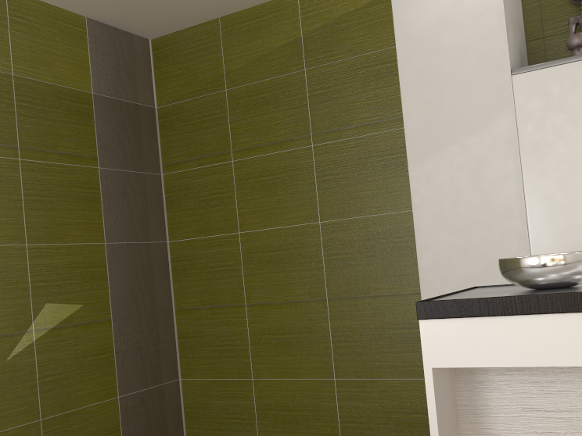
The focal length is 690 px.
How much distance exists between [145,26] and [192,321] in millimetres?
1758

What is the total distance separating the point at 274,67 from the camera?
12.7 feet

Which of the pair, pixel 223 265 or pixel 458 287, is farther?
pixel 223 265

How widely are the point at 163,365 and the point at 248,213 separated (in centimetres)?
103

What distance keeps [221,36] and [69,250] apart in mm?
1512

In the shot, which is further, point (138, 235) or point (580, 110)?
point (138, 235)

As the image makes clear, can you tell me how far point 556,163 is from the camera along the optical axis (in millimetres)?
3140

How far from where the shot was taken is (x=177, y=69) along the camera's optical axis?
4.21 meters

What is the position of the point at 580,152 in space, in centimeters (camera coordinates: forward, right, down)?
(309, 127, -29)

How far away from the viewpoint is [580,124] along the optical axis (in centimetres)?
309

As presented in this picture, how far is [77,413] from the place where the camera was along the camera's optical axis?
3443 mm

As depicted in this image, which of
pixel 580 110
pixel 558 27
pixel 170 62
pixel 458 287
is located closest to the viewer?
pixel 580 110

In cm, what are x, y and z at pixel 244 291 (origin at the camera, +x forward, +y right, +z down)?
(395, -27, 42)

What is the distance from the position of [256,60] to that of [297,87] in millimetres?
320

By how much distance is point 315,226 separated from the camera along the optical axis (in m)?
3.73

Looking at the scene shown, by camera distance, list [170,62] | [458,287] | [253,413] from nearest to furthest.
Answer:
[458,287] < [253,413] < [170,62]

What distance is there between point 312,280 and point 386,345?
0.53m

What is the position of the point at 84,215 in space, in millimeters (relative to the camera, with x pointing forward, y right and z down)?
(3654, -1094, -14)

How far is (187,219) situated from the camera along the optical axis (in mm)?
4157

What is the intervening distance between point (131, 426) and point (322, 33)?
93.3 inches

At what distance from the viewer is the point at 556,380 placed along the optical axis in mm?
2040

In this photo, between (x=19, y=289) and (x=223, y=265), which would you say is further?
(x=223, y=265)

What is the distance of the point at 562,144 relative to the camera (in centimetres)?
313
